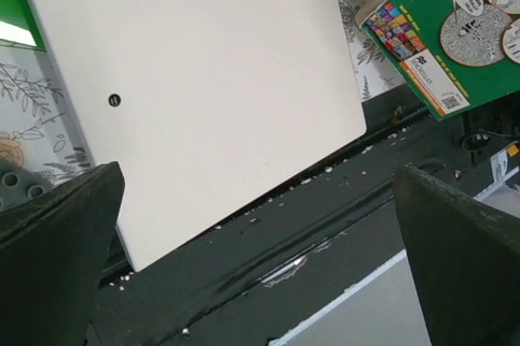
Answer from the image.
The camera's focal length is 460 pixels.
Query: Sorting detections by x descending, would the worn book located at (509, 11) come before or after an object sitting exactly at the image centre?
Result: before
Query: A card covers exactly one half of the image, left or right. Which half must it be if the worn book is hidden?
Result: right
